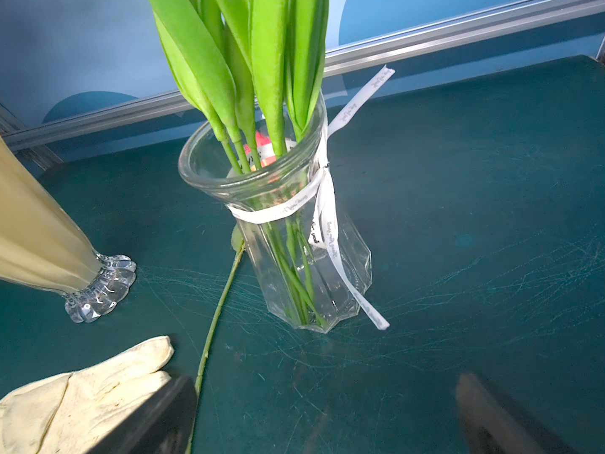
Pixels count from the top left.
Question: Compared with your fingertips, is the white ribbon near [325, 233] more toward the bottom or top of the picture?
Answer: Top

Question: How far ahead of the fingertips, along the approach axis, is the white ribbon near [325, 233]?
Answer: About 4.5in

